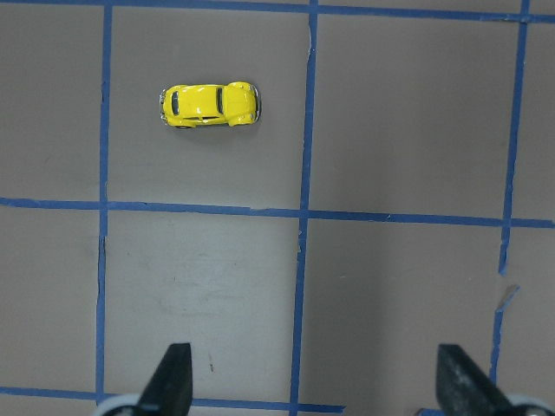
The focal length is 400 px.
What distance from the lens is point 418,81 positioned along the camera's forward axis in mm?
466

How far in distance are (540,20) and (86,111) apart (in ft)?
1.771

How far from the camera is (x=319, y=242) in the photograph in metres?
0.481

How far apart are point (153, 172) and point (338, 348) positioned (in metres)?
0.308

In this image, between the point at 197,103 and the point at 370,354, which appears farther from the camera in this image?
the point at 370,354

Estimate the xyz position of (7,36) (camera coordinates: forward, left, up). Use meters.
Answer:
(0.471, 0.324, 0.202)

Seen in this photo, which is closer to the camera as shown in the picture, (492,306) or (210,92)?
(210,92)

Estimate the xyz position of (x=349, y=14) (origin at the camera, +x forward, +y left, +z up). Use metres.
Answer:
(0.463, -0.078, 0.223)

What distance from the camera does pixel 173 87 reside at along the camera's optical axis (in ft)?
1.498

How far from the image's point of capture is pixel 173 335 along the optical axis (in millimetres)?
491

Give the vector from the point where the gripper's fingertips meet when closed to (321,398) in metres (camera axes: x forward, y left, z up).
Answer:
(0.333, -0.037, -0.177)

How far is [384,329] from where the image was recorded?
19.16 inches

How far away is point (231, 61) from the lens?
0.470 m

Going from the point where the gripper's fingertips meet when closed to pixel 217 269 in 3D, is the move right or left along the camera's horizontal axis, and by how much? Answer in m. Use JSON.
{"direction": "left", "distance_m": 0.089}

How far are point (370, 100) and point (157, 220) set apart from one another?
0.290 meters

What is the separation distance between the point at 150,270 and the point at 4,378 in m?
0.232

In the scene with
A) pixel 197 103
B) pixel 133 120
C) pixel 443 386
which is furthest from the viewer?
pixel 133 120

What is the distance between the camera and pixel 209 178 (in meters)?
0.479

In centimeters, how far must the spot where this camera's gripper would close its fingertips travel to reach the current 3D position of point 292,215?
32.3

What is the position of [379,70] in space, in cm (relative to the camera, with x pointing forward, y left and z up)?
(46.6, -11.4, 15.9)

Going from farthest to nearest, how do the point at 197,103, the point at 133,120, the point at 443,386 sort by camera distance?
1. the point at 133,120
2. the point at 197,103
3. the point at 443,386

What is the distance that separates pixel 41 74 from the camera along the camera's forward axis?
0.473 metres

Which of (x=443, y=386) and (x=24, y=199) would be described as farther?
(x=24, y=199)

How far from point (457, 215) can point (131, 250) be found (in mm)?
393

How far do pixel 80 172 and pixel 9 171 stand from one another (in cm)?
8.6

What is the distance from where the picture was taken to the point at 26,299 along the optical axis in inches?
19.31

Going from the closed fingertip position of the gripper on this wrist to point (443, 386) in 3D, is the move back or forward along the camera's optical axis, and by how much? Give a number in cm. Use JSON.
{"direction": "back", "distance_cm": 2.2}
